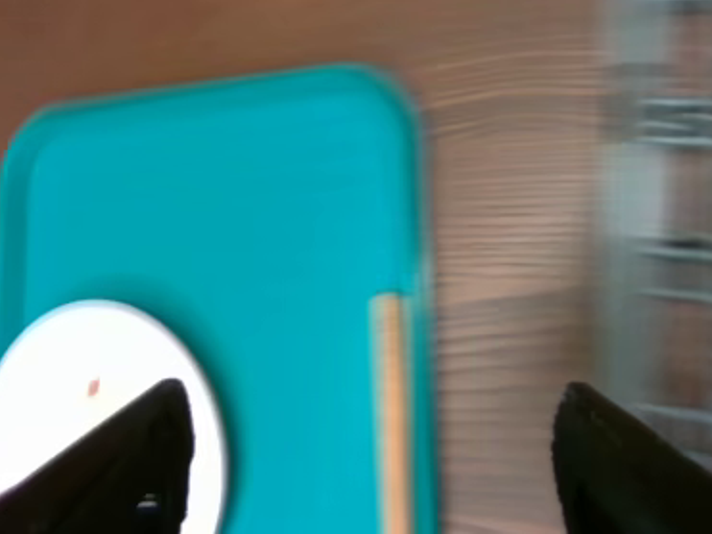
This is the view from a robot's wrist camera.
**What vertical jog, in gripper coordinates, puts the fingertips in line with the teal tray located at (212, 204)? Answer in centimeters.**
10.1 down

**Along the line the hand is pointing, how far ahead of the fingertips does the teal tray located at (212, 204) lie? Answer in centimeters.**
27.7

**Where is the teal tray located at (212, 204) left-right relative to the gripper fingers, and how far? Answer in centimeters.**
10.1 left

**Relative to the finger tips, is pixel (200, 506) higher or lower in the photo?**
lower

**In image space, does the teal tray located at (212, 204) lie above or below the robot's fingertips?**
above

